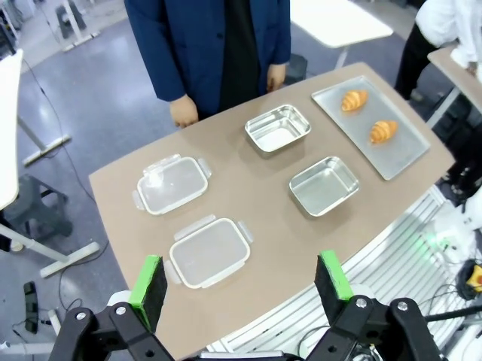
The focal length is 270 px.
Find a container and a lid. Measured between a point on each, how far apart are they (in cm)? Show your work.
Container: at (325, 184), depth ≈ 77.7 cm
Lid: at (175, 180), depth ≈ 76.2 cm
Difference across the image ≈ 43.6 cm
Depth difference = 77.7 - 76.2 = 1.5 cm
Total distance = √(difference across the image² + depth difference²) = √(43.6² + 1.5²) = 43.6 cm
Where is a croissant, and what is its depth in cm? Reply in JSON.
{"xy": [384, 129], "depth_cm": 83.0}
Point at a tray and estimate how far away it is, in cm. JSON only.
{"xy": [390, 157], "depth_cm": 83.2}
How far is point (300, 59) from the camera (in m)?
1.752
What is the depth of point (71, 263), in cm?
145.9
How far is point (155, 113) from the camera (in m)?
2.008
